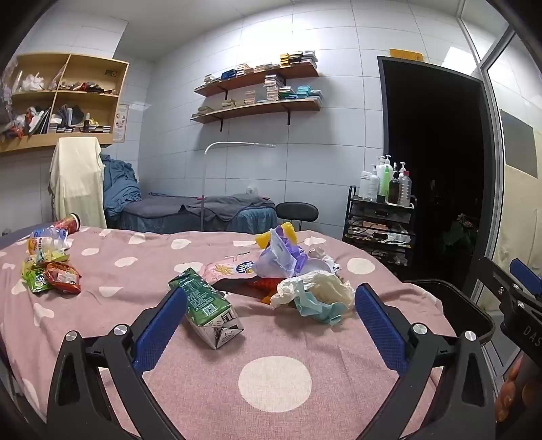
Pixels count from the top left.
**Question:** Quick one: pixel (200, 321) nearer the lens than pixel (213, 173)? Write 1 for yes and 0 for no.
**Answer:** 1

**Question:** Given 30 centimeters, is pixel (206, 350) nearer the camera than that? Write 1 for yes and 0 for no.
**Answer:** 1

**Question:** How far apart are pixel (140, 174) and pixel (200, 321) in real space, point to point?
**Answer:** ~312 centimeters

**Question:** I'd like the distance from the camera to pixel (274, 363).
**Answer:** ~18 centimeters

